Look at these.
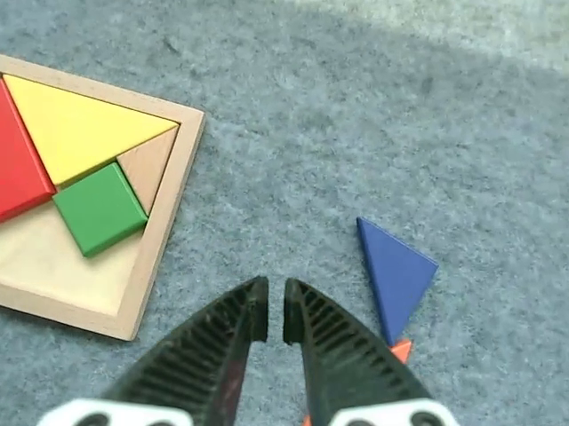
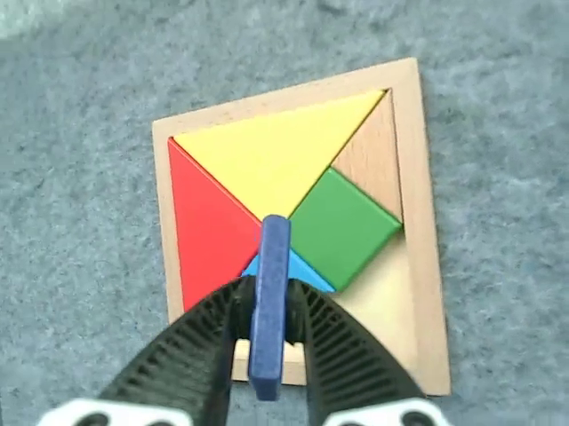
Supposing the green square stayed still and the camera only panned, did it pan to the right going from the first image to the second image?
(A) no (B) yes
A

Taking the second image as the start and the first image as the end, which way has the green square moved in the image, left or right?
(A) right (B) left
B

